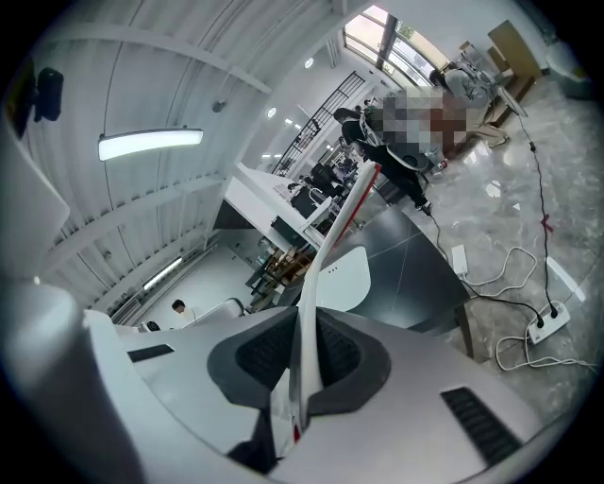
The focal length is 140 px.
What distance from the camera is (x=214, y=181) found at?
244.3 centimetres

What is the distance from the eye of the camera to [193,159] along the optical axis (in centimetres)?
178.7

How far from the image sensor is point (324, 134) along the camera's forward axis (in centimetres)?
606.9

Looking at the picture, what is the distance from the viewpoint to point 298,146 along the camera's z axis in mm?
6908

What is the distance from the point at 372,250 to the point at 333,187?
2.824 m

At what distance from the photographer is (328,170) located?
9.481 feet

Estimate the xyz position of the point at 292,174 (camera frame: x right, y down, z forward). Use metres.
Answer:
(-0.629, -3.534, 7.635)

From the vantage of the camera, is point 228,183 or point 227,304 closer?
point 227,304

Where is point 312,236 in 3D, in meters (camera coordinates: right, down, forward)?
(0.174, -0.011, 2.593)

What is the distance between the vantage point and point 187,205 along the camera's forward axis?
2.459 meters

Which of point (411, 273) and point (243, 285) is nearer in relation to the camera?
point (411, 273)

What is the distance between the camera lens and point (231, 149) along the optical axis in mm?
2268

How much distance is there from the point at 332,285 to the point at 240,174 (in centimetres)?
272.3

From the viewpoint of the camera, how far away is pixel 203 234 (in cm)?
360.2

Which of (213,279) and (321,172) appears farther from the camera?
(213,279)

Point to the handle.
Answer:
(313, 302)

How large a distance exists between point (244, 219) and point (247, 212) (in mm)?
1484

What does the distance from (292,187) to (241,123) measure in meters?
2.241
